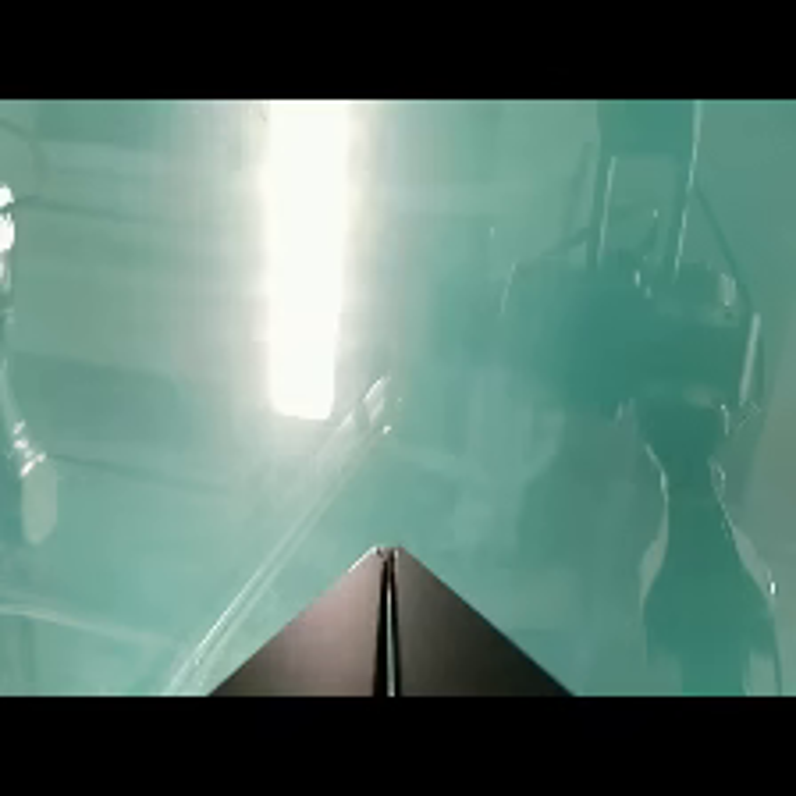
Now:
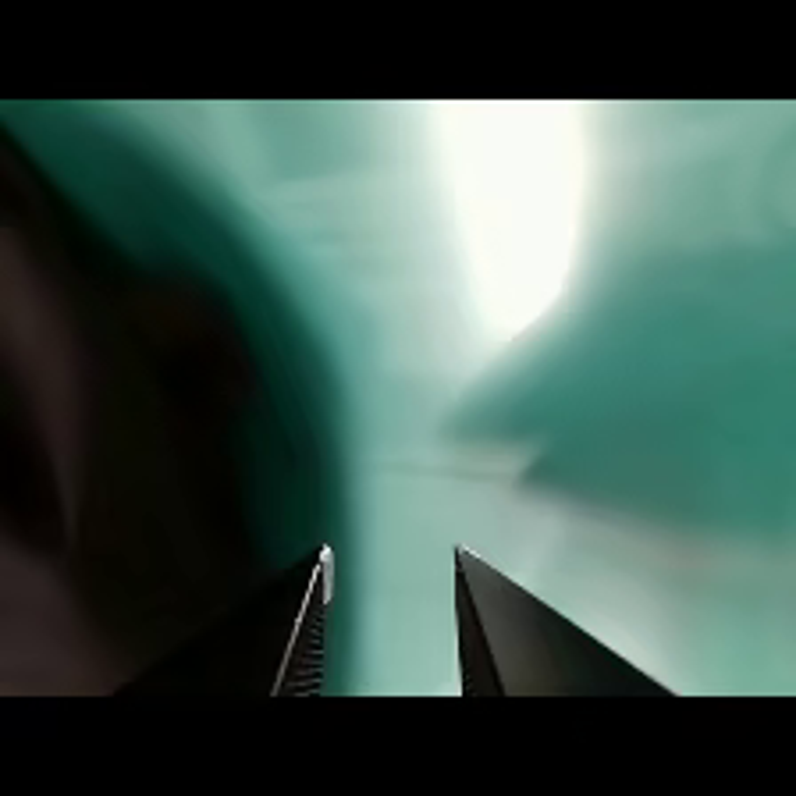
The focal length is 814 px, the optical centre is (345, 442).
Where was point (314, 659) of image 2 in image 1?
on the gripper
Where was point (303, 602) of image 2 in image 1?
on the gripper
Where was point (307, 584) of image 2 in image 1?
on the gripper
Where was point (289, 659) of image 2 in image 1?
on the gripper
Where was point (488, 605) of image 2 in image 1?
on the gripper
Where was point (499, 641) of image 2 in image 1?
on the gripper
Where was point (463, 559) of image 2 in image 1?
on the gripper
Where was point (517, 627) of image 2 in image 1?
on the gripper
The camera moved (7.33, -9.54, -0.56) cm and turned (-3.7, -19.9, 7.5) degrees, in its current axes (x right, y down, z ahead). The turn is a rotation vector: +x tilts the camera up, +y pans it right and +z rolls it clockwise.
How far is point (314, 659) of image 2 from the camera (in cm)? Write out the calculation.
In image 1: it moves with the camera, so can't triangulate
Depth ≈ 14.9 cm
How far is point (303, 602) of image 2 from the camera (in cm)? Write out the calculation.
In image 1: it moves with the camera, so can't triangulate
Depth ≈ 13.8 cm
